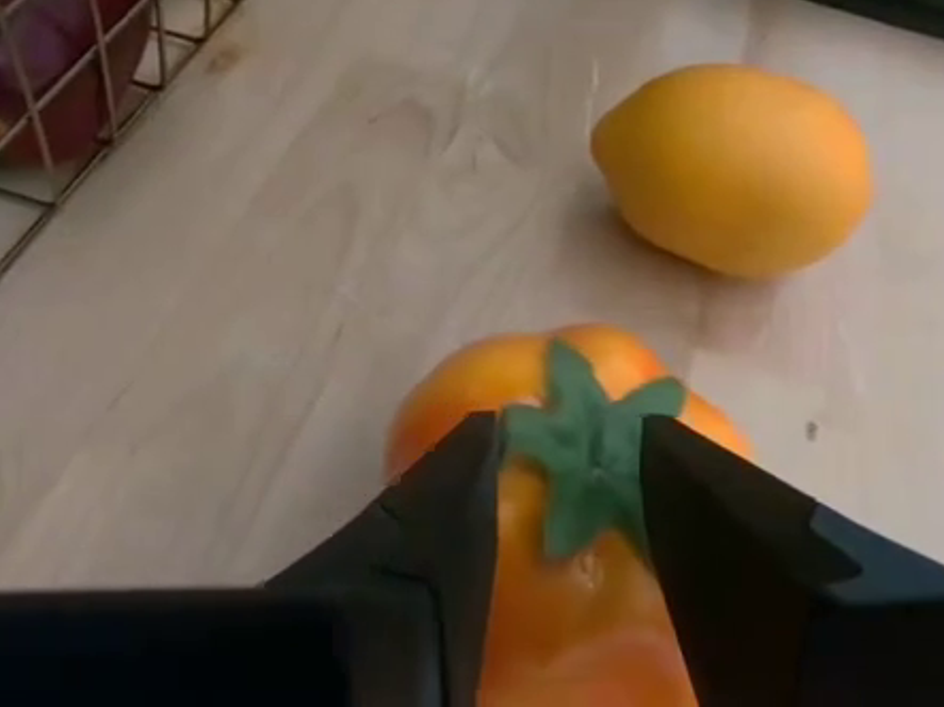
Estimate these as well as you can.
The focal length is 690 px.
**offset fingertips→the green stem at pixel x=582, y=452, gripper frame, all three axes
I need it in centimeters. Answer in a sentence.**
Move the gripper 0.1 centimeters right, 0.2 centimeters down and 0.0 centimeters forward.

